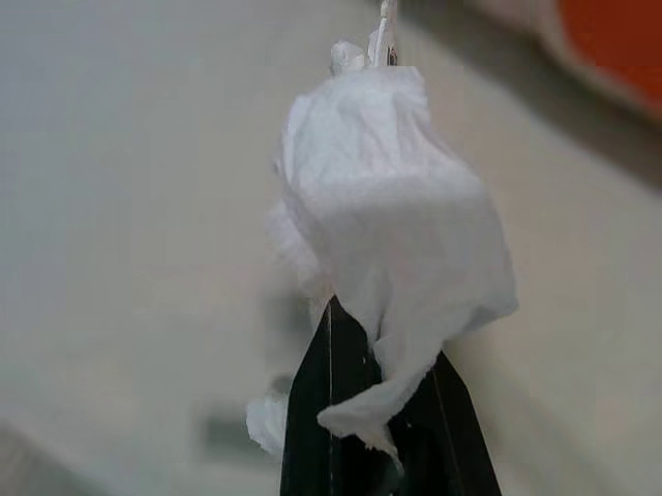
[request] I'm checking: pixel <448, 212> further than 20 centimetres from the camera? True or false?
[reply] False
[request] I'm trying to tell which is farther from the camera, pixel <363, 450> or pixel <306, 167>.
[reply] Pixel <306, 167>
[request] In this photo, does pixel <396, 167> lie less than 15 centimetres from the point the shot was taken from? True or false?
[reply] True
